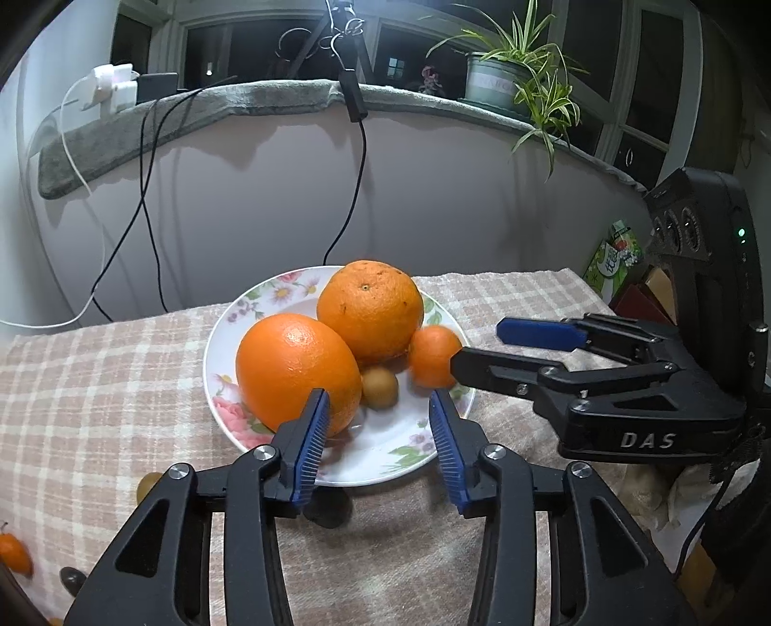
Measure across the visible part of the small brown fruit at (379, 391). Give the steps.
Real size ≈ 2.8 cm
Endpoints: (379, 410), (380, 366)
Size in the image = sqrt((380 - 379)^2 + (410 - 366)^2) = 44 px
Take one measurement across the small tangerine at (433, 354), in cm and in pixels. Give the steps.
Real size ≈ 3.9 cm
Endpoints: (428, 389), (439, 325)
Size in the image = sqrt((439 - 428)^2 + (389 - 325)^2) = 65 px
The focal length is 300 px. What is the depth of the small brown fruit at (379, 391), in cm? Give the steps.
Distance = focal length * real size / size in the image = 300 * 2.8 / 44 = 19.1 cm
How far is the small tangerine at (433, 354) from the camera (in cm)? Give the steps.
Distance = focal length * real size / size in the image = 300 * 3.9 / 65 = 18.0 cm
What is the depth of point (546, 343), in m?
0.161
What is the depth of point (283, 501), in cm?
6.4
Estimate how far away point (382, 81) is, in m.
0.812
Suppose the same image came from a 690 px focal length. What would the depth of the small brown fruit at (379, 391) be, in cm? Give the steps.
Distance = focal length * real size / size in the image = 690 * 2.8 / 44 = 43.9 cm
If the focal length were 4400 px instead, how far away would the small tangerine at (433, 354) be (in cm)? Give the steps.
Distance = focal length * real size / size in the image = 4400 * 3.9 / 65 = 264.0 cm
